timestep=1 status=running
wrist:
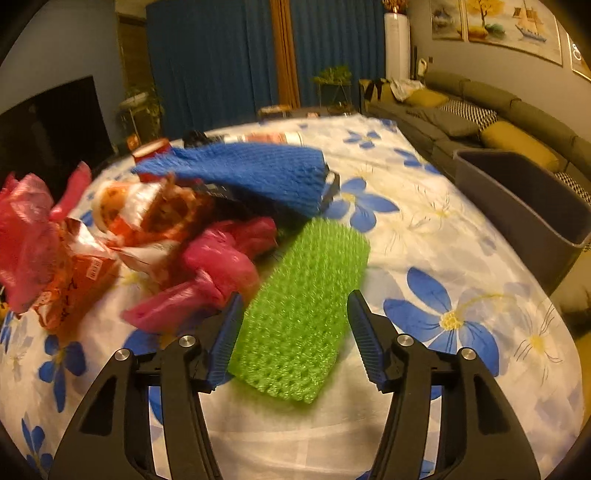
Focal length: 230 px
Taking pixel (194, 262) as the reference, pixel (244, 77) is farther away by 91 inches.
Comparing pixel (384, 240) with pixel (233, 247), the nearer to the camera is pixel (233, 247).
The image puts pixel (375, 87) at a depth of 81 inches.
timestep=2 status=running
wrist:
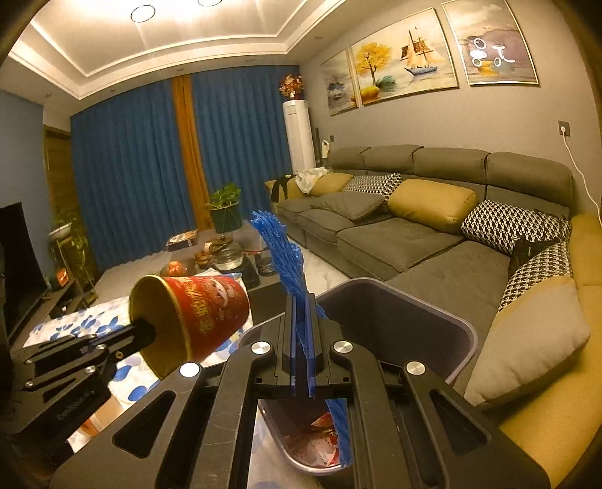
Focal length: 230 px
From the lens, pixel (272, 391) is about 3 inches away.
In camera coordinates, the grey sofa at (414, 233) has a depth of 51 inches.
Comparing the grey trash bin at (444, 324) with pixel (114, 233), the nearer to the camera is the grey trash bin at (444, 324).
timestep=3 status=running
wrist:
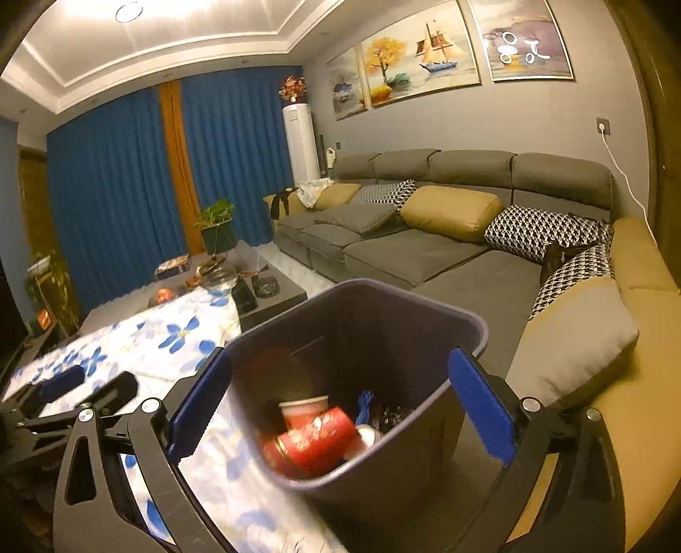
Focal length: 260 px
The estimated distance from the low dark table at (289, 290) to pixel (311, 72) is 127 inches.
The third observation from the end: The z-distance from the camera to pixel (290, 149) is 8 inches.
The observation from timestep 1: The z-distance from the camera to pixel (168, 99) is 97 inches.
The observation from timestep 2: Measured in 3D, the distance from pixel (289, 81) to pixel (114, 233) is 131 inches.
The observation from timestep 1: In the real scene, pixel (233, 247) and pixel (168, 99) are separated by 140 inches, point to point.
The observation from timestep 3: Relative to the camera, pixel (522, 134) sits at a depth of 46 inches.
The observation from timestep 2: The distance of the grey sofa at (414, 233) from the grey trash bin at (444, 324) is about 47 inches.
